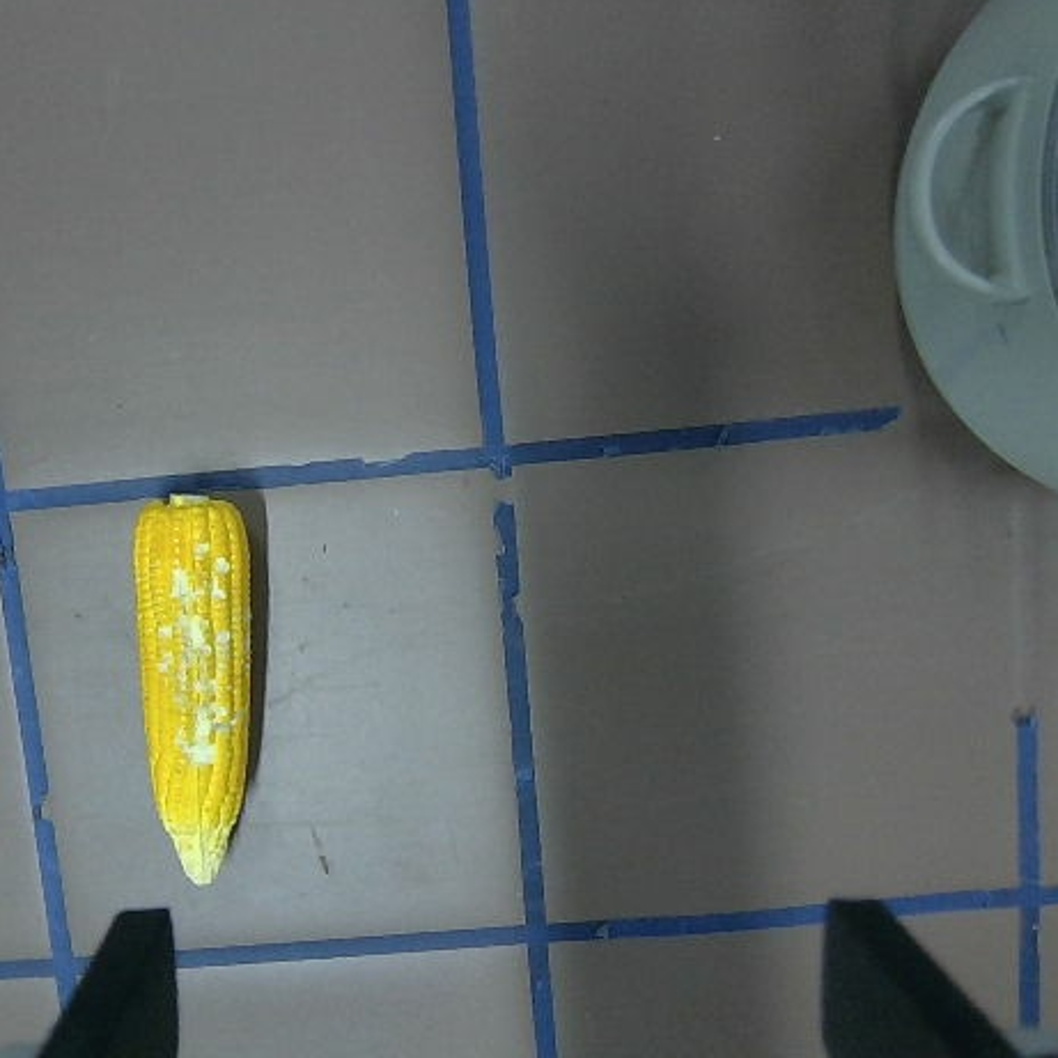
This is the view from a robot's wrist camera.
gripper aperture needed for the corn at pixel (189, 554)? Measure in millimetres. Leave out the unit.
46
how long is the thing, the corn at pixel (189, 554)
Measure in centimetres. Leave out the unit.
18.0
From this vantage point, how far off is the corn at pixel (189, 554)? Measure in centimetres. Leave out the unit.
45.8
